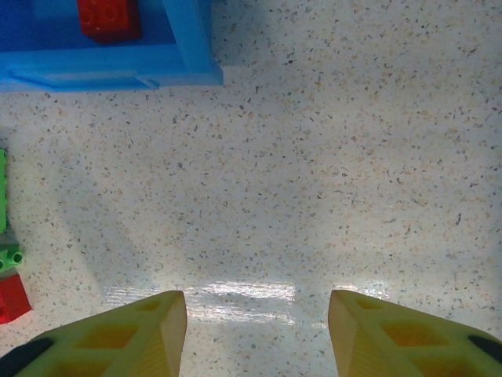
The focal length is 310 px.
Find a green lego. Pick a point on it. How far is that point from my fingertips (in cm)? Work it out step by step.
Where the fingertips would meet: pixel (256, 305), depth ≈ 9.3 cm
Green lego: pixel (11, 253), depth ≈ 23.0 cm
Ahead = object depth − fingertip depth = 23.0 − 9.3 = 13.7 cm
Right of the fingertips ≈ -18.4 cm
Down from the fingertips ≈ 1.2 cm
Straight-line distance = √(ahead² + right² + down²) = √(13.7² + (-18.4)² + 1.2²) = 23.0 cm
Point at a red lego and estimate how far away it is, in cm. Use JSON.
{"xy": [108, 21], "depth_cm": 18.7}
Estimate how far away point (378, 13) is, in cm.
19.1
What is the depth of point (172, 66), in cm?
15.4
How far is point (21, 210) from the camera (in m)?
0.237
